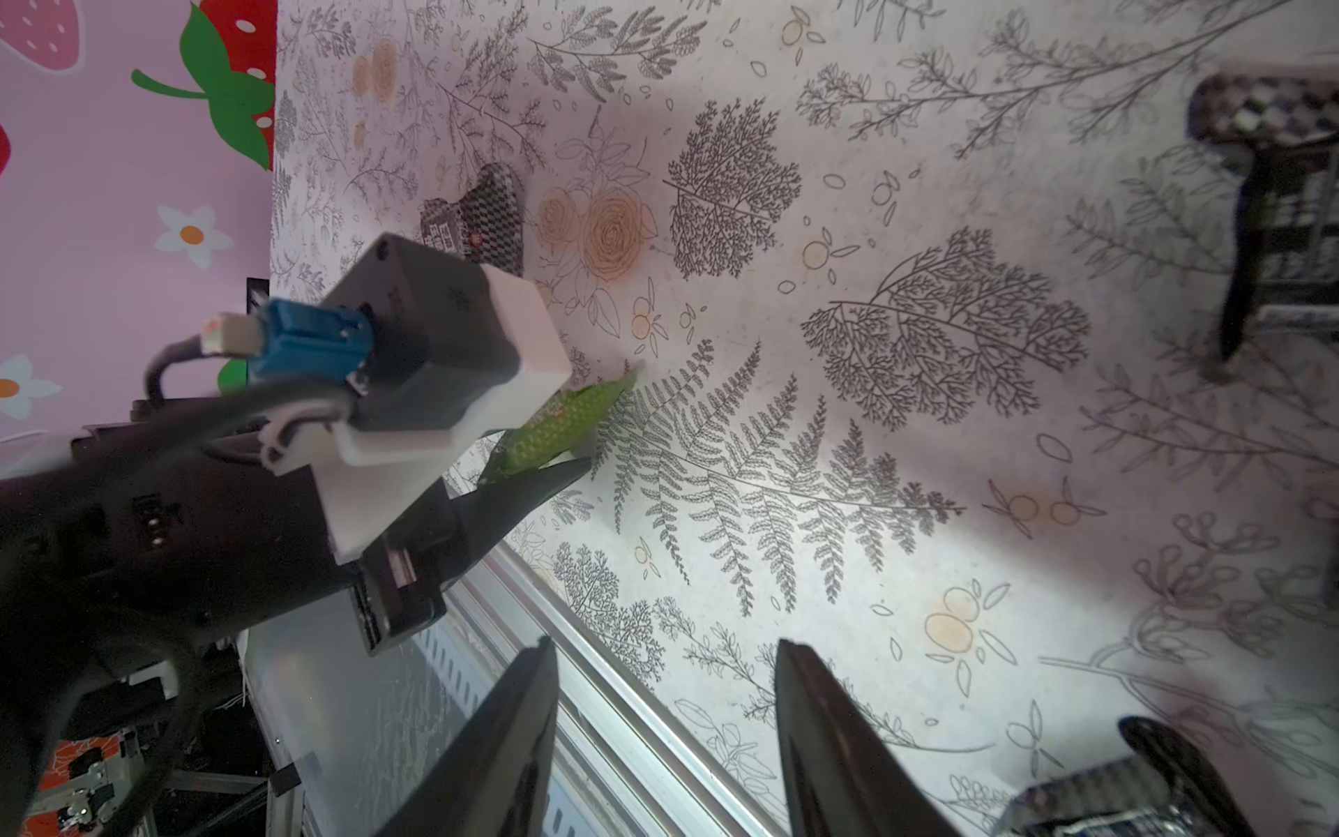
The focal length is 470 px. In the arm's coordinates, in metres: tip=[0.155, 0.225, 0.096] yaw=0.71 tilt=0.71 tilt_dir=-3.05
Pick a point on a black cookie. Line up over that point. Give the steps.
Black cookie: pixel (478, 216)
Going straight down, the gripper lands at: (811, 541)
Gap right in the picture: about -0.186 m
Gap up in the picture: about 0.136 m
Picture right, in the arm's axes = (cos(yaw), sin(yaw)) = (cos(0.71), sin(0.71)) = (0.758, 0.652)
Picture up, in the arm's axes = (-sin(yaw), cos(yaw)) = (-0.652, 0.758)
Move = gap right * picture right + gap up * picture up = -0.186 * (0.758, 0.652) + 0.136 * (-0.652, 0.758) = (-0.230, -0.018) m
New position = tip + move = (0.155, 0.225) + (-0.230, -0.018) = (-0.075, 0.207) m
Length of the move = sqrt((-0.230)^2 + (-0.018)^2) = 0.231 m
Already lined up (within 0.02 m)? 0.231 >= 0.02, so no
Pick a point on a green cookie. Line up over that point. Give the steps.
Green cookie: pixel (572, 421)
Going straight down, the gripper lands at: (811, 541)
Gap right in the picture: about -0.103 m
Gap up in the picture: about 0.037 m
Picture right, in the arm's axes = (cos(yaw), sin(yaw)) = (cos(0.71), sin(0.71)) = (0.758, 0.652)
Picture up, in the arm's axes = (-sin(yaw), cos(yaw)) = (-0.652, 0.758)
Move = gap right * picture right + gap up * picture up = -0.103 * (0.758, 0.652) + 0.037 * (-0.652, 0.758) = (-0.102, -0.039) m
New position = tip + move = (0.155, 0.225) + (-0.102, -0.039) = (0.053, 0.186) m
Length of the move = sqrt((-0.102)^2 + (-0.039)^2) = 0.109 m
Already lined up (within 0.02 m)? 0.109 >= 0.02, so no
